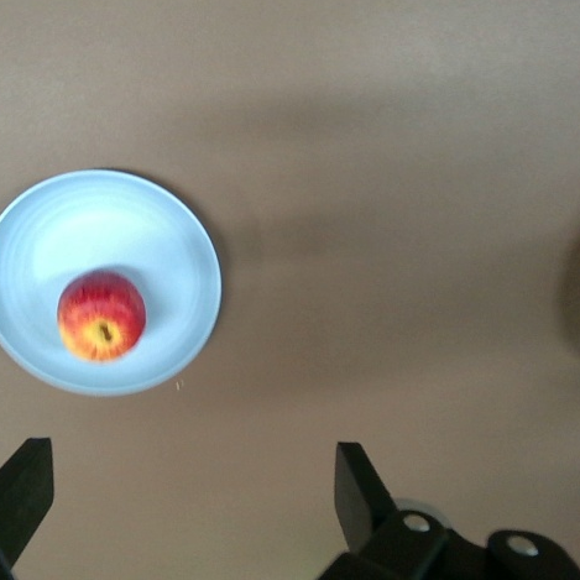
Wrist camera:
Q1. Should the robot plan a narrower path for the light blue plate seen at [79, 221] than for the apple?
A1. no

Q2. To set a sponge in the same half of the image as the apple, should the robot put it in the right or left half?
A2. left

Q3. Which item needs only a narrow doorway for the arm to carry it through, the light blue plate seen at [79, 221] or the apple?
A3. the apple

